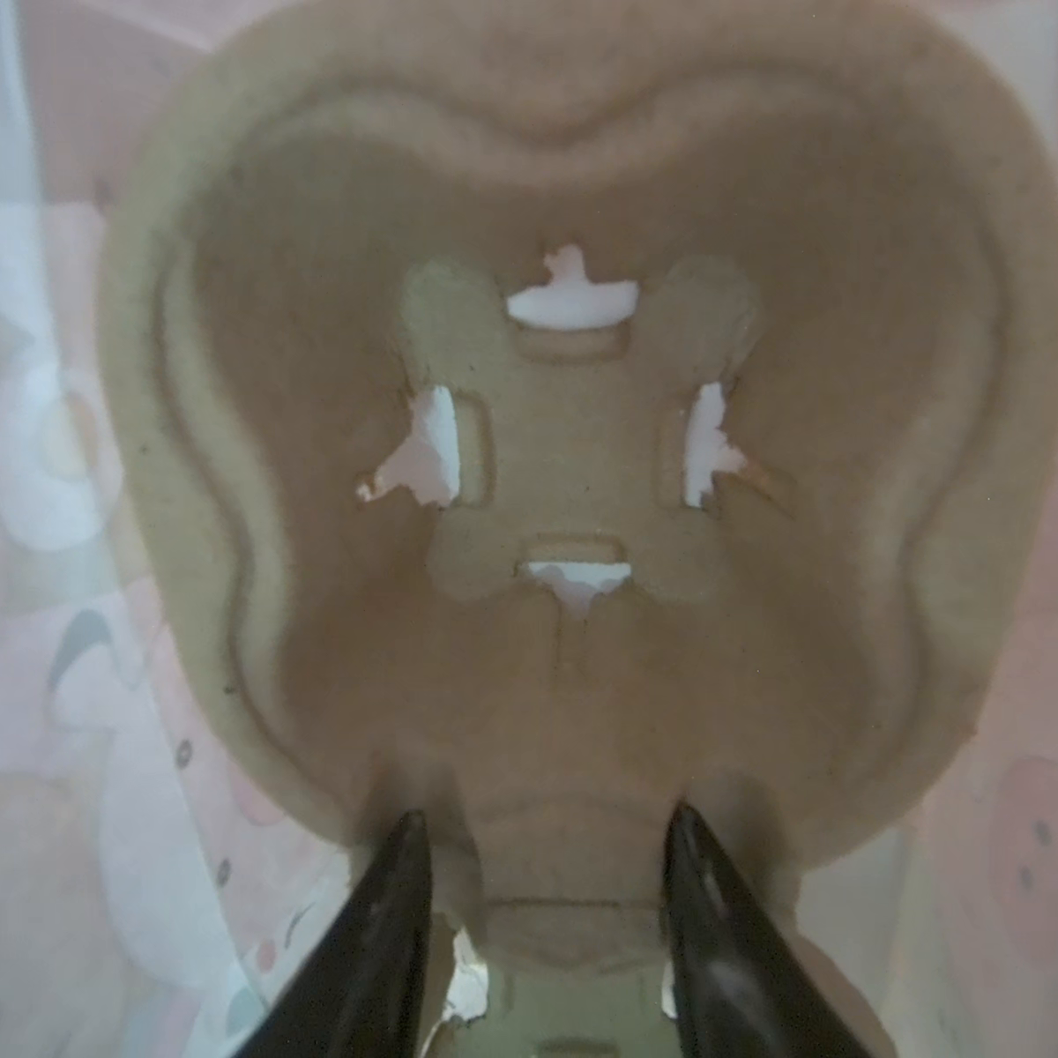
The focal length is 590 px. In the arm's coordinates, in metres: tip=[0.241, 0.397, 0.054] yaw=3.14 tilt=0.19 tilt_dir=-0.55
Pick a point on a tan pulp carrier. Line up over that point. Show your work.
Tan pulp carrier: at (589, 512)
Going straight down, the gripper lands at: (544, 847)
Gap right in the image ≈ 0.002 m
Gap up in the image ≈ 0.037 m
Image right, in the arm's axes = (cos(yaw), sin(yaw)) = (cos(3.14), sin(3.14)) = (-1.000, 0.002)
Image up, in the arm's axes = (-sin(yaw), cos(yaw)) = (-0.002, -1.000)
Move = gap right × image right + gap up × image up = 0.002 × (-1.000, 0.002) + 0.037 × (-0.002, -1.000) = (-0.002, -0.037) m
New position = tip + move = (0.241, 0.397) + (-0.002, -0.037) = (0.239, 0.360) m
Distance to move = √((-0.002)² + (-0.037)²) = 0.037 m
Lined up already (within 0.02 m)? 0.037 ≥ 0.02, so no
